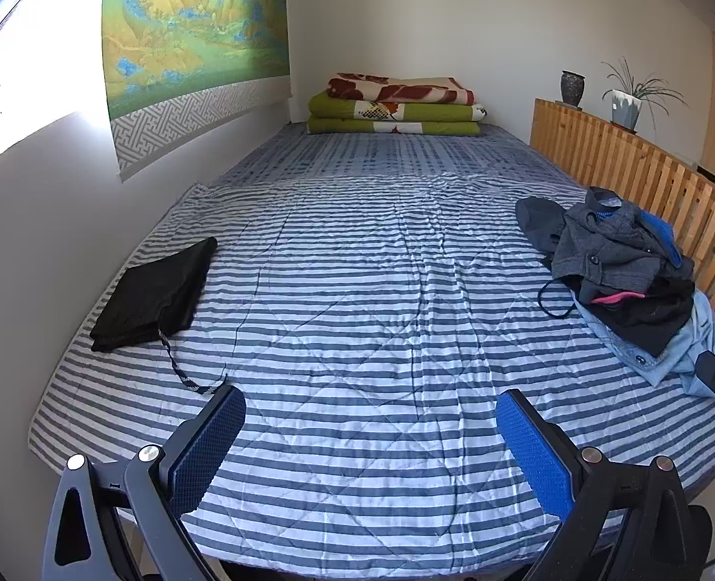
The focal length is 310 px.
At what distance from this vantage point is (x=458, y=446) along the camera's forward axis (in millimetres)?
285

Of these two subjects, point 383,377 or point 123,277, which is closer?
point 383,377

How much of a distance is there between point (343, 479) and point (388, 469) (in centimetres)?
4.9

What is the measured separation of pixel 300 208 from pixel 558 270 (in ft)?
1.939

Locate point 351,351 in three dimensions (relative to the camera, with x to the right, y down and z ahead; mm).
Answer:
(-9, 81, 401)

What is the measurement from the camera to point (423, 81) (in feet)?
4.863

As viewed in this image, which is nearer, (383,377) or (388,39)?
(383,377)

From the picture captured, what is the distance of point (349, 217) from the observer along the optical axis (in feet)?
2.212

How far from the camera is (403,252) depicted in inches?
21.95

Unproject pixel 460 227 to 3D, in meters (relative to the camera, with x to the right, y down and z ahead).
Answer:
(0.222, -0.136, 0.617)

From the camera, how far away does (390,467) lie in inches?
10.94

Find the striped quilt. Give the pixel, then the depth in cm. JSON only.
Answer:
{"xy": [370, 283], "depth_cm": 49.8}

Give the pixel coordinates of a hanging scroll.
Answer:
[191,35]

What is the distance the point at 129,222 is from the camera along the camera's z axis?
0.620 m

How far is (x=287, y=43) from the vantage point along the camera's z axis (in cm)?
145.4

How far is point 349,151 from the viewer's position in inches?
46.17

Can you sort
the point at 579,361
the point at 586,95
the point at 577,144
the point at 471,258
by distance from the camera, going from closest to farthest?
the point at 579,361, the point at 471,258, the point at 577,144, the point at 586,95

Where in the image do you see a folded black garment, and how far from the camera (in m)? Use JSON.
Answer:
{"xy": [154, 295], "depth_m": 0.468}

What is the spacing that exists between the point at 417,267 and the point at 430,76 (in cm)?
179.8

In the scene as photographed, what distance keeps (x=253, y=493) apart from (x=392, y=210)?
622 millimetres
